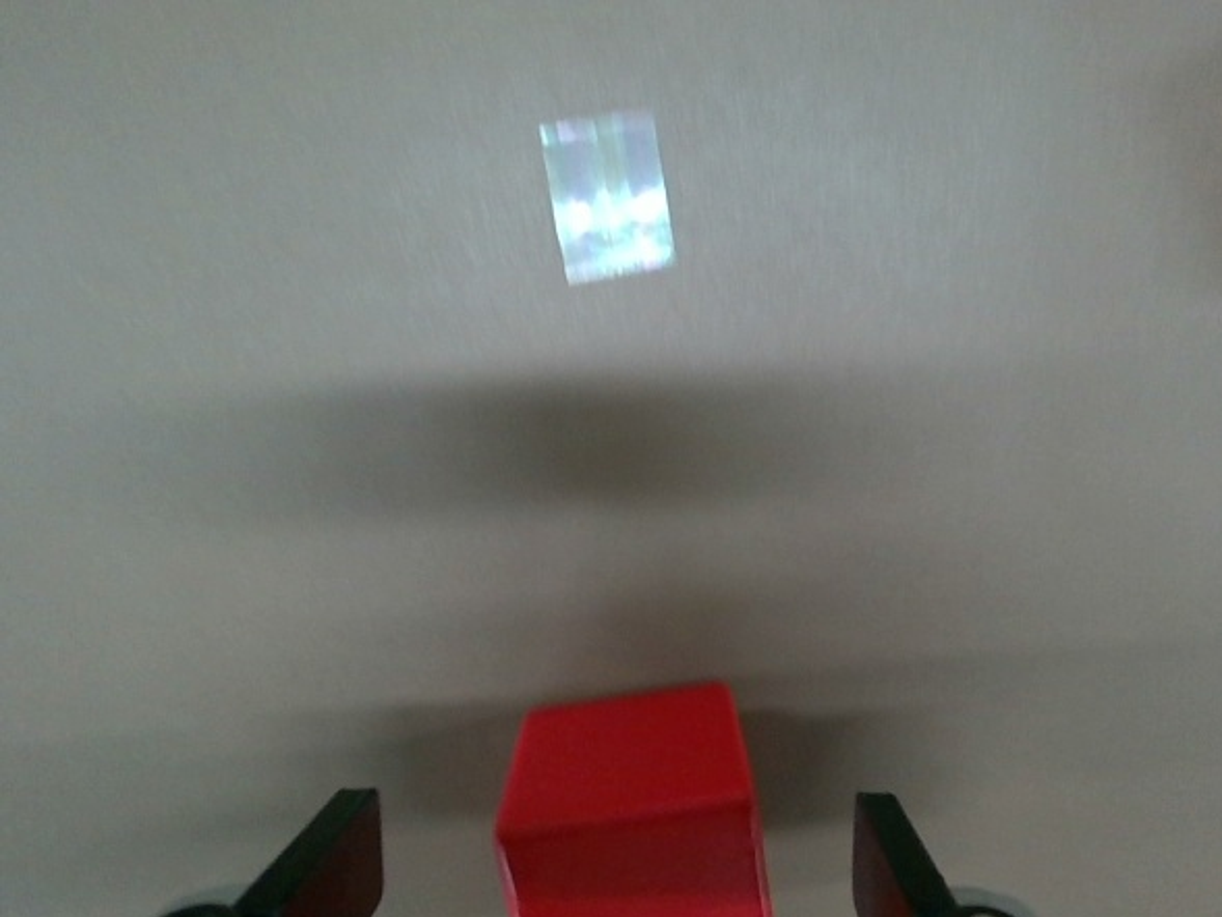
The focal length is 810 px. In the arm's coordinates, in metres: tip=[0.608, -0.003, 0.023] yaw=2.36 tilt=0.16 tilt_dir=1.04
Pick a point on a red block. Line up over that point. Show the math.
Red block: pixel (629, 824)
Where the gripper would land: (619, 811)
Offset right in the image ≈ 0.002 m
Offset up in the image ≈ 0.008 m
Image right, in the arm's axes = (cos(yaw), sin(yaw)) = (cos(2.36), sin(2.36)) = (-0.710, 0.704)
Image up, in the arm's axes = (-sin(yaw), cos(yaw)) = (-0.704, -0.710)
Move = offset right * image right + offset up * image up = 0.002 * (-0.710, 0.704) + 0.008 * (-0.704, -0.710) = (-0.007, -0.004) m
New position = tip + move = (0.608, -0.003) + (-0.007, -0.004) = (0.601, -0.007) m
Distance to move = sqrt((-0.007)^2 + (-0.004)^2) = 0.008 m
Lined up to begin with (within 0.02 m)? 0.008 < 0.02, so yes
